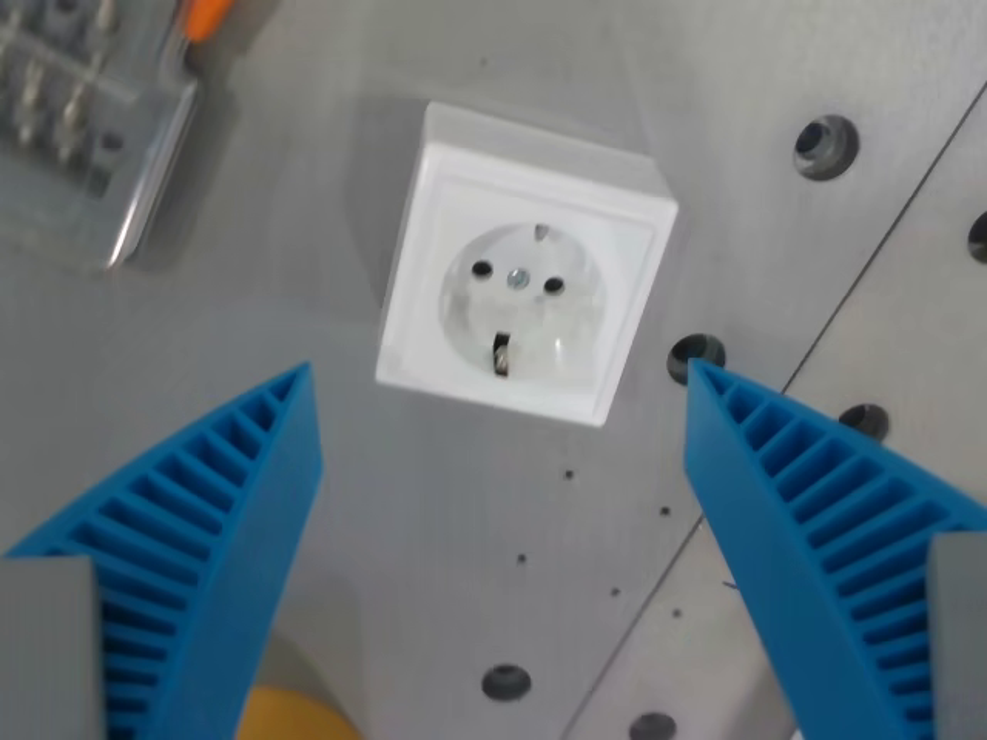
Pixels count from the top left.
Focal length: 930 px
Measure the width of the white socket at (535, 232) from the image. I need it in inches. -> Something like 2.4 inches.
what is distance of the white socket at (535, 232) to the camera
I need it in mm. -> The camera is 229 millimetres from the white socket at (535, 232).
